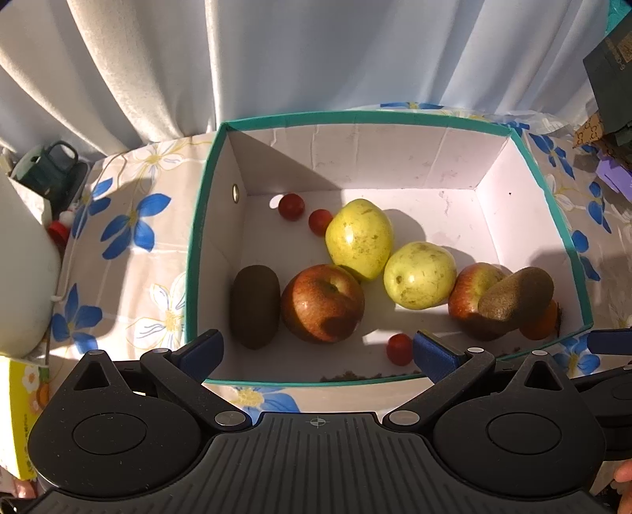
Input: For the spot at pixel <449, 455> and the spot at pixel <413, 283>, whose distance to the camera is larger?
Output: spot at pixel <413, 283>
Input: Work out which of the spot at pixel <463, 130> and the spot at pixel <489, 223> is closer to the camera.
Output: spot at pixel <463, 130>
Input: What distance is the spot at pixel <84, 177> from the camera at, in inches? No need to be exact.
Output: 14
Input: Is the spot at pixel <148, 183> more in the foreground than the spot at pixel <412, 293>?
Output: no
Input: Straight-line distance, the spot at pixel <463, 130> to the spot at pixel <84, 177>, in inches? No need to be exact.
Output: 21
